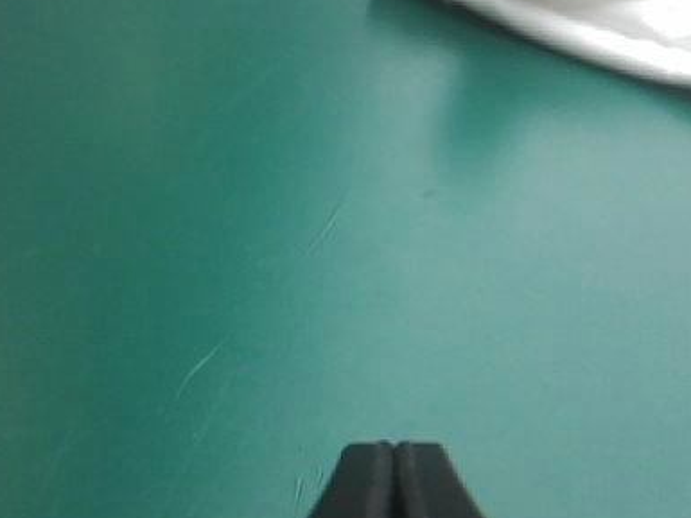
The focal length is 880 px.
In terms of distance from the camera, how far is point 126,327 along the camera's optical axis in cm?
30.3

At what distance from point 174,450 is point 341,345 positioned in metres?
0.064

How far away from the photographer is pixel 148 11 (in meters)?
0.440

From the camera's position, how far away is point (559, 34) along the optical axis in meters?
0.418

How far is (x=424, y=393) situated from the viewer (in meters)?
0.283

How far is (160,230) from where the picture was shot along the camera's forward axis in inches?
13.21

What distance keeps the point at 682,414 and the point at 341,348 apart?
11.1cm

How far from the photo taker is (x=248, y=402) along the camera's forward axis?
281mm

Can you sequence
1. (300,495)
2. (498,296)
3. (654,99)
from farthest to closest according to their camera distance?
(654,99), (498,296), (300,495)

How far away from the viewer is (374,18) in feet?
1.426

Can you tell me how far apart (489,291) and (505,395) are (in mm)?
44

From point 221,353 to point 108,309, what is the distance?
4.5 centimetres

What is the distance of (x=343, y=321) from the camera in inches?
11.94

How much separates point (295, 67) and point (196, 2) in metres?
0.076

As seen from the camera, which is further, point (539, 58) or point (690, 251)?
point (539, 58)

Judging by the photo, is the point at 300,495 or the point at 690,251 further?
the point at 690,251

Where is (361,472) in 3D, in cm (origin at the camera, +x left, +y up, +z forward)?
(-0.2, -2.6, 10.7)

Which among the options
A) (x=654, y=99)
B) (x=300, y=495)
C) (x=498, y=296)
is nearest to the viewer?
(x=300, y=495)

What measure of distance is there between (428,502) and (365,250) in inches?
9.07

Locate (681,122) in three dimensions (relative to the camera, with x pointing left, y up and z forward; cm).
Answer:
(-14.4, 5.8, 37.7)

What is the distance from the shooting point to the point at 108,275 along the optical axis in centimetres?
32.0

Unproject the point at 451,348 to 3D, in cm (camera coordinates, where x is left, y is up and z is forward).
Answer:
(-3.5, -3.0, 29.5)

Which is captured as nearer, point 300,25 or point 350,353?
point 350,353
